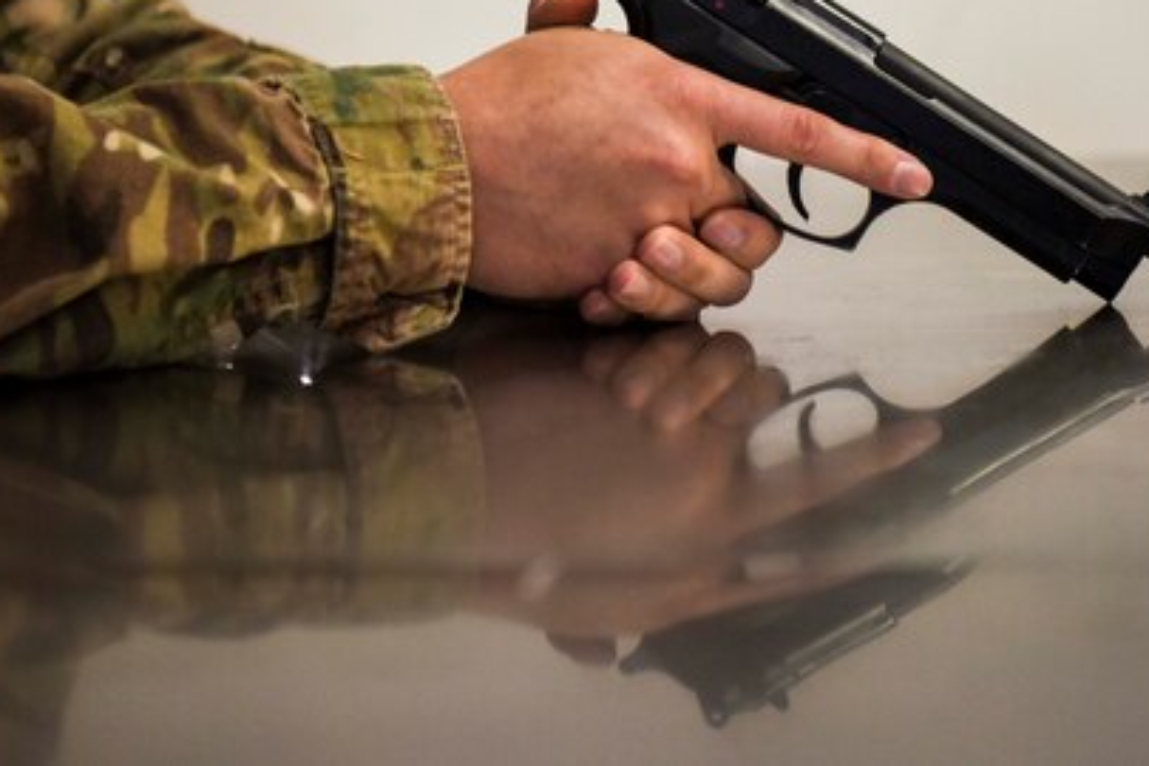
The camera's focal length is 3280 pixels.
depth reading for the black pistol @ (889, 103) (cm) = 113
estimated 3D distance, the sleeve cuff @ (390, 200) to the trigger guard @ (801, 208) (cm) = 18
the trigger guard @ (801, 208) distance from lens (cm) = 117
